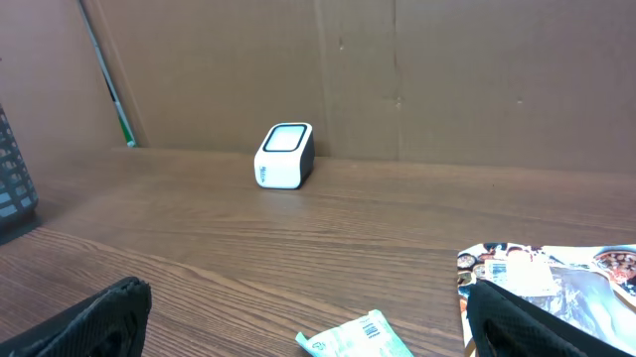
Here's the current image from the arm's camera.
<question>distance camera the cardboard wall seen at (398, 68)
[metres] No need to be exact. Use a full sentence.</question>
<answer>The estimated depth of the cardboard wall seen at (398, 68) from the camera is 0.56 metres.</answer>
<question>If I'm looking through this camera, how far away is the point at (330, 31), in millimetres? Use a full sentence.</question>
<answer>From the lens, the point at (330, 31) is about 584 millimetres away.</answer>
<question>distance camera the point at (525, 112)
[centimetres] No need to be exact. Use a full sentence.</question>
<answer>The point at (525, 112) lies at roughly 51 centimetres from the camera.</answer>
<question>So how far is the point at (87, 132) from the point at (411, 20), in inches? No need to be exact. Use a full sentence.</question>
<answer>The point at (411, 20) lies at a distance from the point at (87, 132) of about 39 inches.</answer>
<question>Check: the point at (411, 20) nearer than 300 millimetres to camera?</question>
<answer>no</answer>
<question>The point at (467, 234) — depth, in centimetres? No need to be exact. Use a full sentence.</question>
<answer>The depth of the point at (467, 234) is 40 centimetres.</answer>
